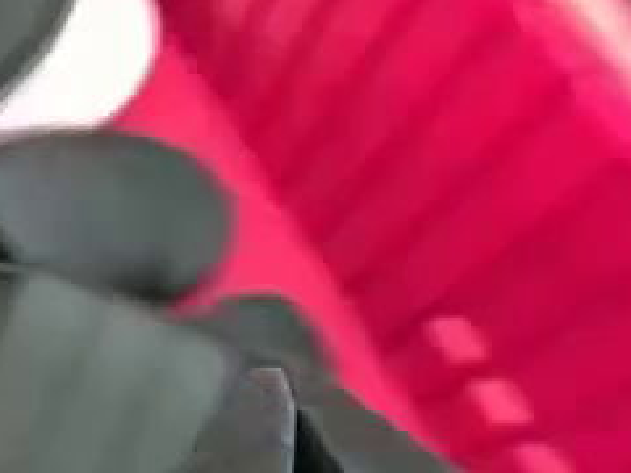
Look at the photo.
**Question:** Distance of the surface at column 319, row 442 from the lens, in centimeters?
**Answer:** Around 8.4 cm

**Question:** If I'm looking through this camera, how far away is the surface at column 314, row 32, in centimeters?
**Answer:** Around 37.7 cm

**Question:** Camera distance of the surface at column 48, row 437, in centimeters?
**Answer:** Around 25.2 cm

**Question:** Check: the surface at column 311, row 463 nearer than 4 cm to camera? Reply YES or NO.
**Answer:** NO

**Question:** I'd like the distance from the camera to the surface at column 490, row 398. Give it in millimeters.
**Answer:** Around 378 mm

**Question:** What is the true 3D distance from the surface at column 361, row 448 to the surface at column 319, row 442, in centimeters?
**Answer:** Around 0.5 cm

